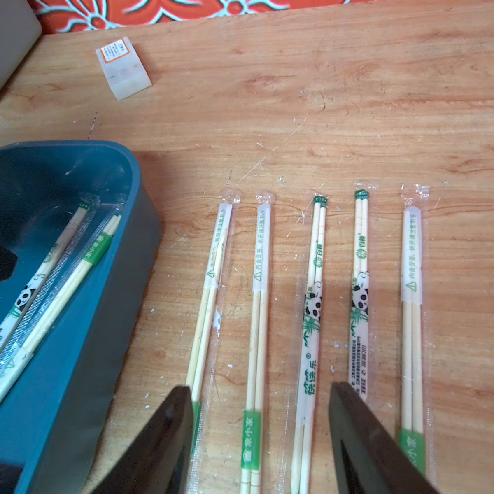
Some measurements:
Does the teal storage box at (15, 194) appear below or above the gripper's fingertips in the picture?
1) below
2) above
2)

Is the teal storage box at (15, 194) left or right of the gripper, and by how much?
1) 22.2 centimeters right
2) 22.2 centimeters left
2)

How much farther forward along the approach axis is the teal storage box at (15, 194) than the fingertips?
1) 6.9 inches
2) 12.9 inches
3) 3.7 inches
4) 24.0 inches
1)

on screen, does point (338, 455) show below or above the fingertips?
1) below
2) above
1)

